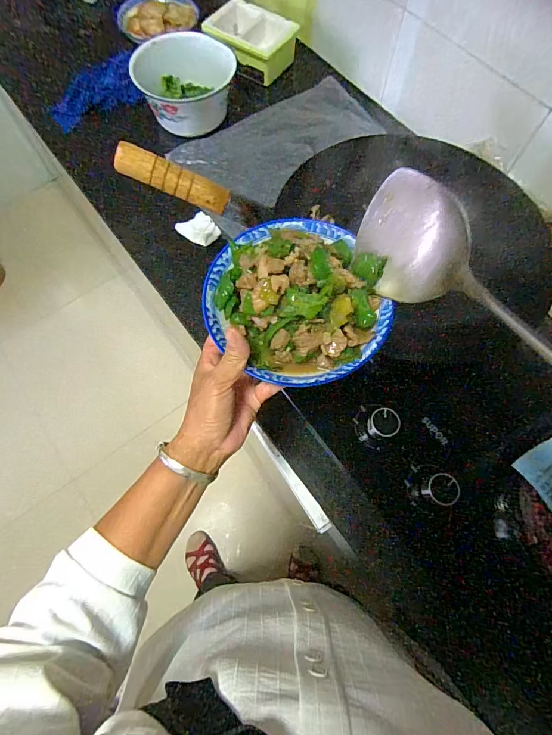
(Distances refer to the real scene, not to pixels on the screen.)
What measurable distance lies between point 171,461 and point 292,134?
686 millimetres

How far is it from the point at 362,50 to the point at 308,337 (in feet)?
2.324

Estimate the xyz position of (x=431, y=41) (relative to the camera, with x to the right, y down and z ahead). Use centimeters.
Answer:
(25.5, -53.4, 63.2)

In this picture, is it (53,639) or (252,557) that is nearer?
(53,639)

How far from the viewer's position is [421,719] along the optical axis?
8.75 inches

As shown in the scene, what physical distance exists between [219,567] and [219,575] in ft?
0.071

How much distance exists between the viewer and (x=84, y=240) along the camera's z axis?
1951 mm

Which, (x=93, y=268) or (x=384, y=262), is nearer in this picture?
(x=384, y=262)

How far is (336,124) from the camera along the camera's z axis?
74.6 cm

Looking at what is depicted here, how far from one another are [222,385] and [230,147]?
1.957 feet

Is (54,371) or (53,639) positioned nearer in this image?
(53,639)

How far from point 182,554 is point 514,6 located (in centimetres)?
132.9

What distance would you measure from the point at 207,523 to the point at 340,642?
0.948 meters

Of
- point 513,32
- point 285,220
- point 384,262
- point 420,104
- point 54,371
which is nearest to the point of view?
point 384,262

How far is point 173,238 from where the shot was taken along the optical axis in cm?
66.3

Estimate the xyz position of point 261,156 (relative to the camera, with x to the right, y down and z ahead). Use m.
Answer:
(-0.028, -0.399, 0.731)

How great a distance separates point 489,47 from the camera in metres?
0.573

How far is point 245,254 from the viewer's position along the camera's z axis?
1.202 ft

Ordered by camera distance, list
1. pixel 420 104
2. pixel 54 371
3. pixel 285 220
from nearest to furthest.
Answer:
pixel 285 220 → pixel 420 104 → pixel 54 371

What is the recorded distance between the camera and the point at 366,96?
30.23 inches

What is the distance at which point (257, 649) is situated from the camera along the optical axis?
0.279 m

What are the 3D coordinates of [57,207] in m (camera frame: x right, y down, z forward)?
(-1.027, -0.752, 1.814)

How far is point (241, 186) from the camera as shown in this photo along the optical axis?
69.9 cm
